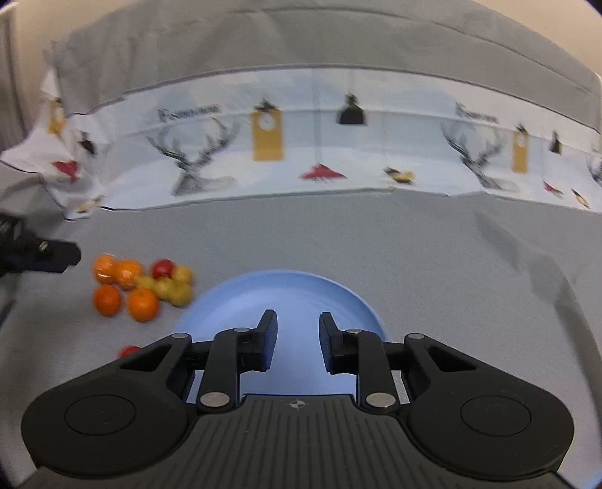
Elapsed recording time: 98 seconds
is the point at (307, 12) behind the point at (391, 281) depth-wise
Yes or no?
yes
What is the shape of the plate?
The plate is round.
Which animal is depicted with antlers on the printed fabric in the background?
The printed fabric depicts a deer with antlers.
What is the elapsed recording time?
98 seconds
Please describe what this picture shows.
A black robotic gripper is positioned before a light blue plate on a grey cloth, with a group of small orange, red and yellowish-green fruit-like items to the left and a printed fabric border behind.
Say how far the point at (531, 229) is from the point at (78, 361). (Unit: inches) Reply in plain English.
The distance from the point at (531, 229) to the point at (78, 361) is 27.5 inches.
